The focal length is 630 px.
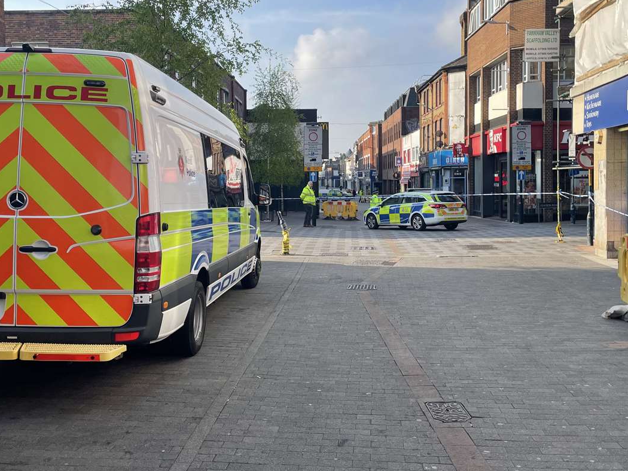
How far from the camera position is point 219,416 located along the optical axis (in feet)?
15.5

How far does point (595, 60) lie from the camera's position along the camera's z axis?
48.0 feet

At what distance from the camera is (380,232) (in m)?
24.8

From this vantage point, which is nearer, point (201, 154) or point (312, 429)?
point (312, 429)

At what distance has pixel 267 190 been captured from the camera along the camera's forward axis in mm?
11292

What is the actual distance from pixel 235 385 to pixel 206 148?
110 inches

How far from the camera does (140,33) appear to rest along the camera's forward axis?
1487 cm

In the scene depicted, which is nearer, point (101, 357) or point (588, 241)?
point (101, 357)

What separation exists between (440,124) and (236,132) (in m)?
35.5

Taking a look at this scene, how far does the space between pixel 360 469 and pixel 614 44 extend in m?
12.6

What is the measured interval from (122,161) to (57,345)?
146 centimetres

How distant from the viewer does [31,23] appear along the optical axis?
23.9 m

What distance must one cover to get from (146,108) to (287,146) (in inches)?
1231

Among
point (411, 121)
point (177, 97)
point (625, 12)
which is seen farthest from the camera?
point (411, 121)

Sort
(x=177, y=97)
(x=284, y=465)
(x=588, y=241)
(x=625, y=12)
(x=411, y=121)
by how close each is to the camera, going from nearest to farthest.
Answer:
1. (x=284, y=465)
2. (x=177, y=97)
3. (x=625, y=12)
4. (x=588, y=241)
5. (x=411, y=121)

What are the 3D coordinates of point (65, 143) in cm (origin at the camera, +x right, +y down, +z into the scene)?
(-189, -70, 479)

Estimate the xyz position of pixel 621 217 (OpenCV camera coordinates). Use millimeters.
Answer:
(6937, -406, 14340)

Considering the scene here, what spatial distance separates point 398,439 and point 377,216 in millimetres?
22620

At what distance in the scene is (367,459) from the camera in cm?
398

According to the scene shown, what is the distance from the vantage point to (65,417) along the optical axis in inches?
186

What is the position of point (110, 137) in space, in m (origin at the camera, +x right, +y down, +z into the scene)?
(-1.55, -0.75, 4.80)

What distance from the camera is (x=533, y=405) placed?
16.3 ft
